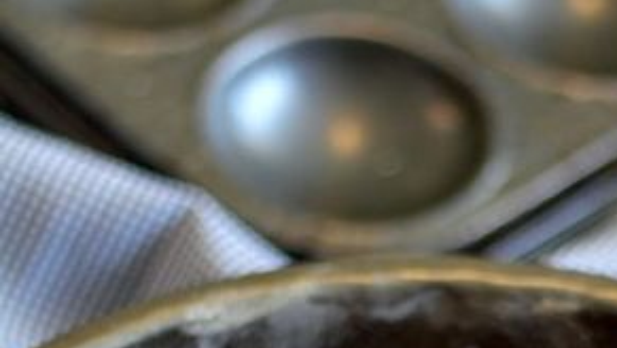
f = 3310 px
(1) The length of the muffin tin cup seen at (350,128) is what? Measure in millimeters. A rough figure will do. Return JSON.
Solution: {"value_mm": 70}
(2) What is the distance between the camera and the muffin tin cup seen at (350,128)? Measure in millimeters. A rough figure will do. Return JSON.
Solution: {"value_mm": 759}
